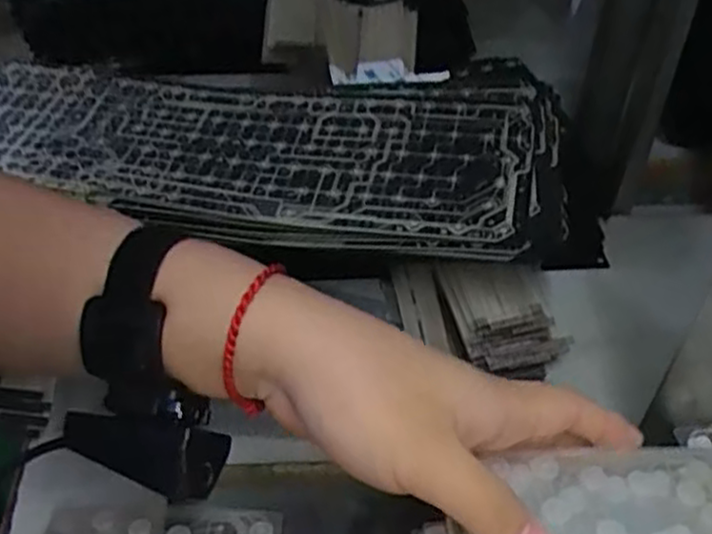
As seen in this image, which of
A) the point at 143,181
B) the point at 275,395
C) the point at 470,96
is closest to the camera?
the point at 275,395

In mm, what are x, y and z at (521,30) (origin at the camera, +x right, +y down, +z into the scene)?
(181, -258, 844)

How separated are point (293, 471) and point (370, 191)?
6.47 inches

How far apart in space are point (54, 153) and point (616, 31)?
377 mm

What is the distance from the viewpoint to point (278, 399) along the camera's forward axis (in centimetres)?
31.2

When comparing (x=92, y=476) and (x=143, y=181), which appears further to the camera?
(x=143, y=181)

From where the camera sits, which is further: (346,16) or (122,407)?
(346,16)

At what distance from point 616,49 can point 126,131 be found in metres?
0.333

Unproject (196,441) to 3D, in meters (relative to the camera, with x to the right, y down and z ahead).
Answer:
(-0.066, 0.073, 0.317)

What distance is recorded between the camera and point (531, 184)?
0.438 metres

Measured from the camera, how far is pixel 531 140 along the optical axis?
0.464 metres

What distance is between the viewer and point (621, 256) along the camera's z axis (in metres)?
0.552

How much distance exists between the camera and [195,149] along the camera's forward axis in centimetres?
47.3

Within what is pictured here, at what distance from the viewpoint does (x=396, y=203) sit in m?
0.437

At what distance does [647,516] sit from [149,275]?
22.3cm

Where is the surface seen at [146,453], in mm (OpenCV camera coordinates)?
(-89, 79, 323)

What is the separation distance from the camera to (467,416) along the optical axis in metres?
0.289

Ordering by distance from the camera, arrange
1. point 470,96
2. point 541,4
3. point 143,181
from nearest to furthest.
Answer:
1. point 143,181
2. point 470,96
3. point 541,4

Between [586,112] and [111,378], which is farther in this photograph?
[586,112]

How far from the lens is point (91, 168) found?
1.482ft

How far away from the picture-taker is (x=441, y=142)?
1.530 feet

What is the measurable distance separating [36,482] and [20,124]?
228mm

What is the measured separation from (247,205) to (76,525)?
0.629ft
